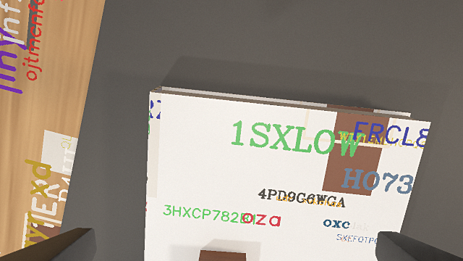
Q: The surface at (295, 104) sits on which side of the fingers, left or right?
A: right
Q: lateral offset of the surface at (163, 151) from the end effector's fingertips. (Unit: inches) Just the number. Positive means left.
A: +1.7
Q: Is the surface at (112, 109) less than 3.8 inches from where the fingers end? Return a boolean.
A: false
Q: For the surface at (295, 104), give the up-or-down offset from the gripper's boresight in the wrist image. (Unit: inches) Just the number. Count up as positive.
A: +1.1
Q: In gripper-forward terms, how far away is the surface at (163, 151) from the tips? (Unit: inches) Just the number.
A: 3.1
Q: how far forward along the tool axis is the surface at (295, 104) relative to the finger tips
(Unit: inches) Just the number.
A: 3.9
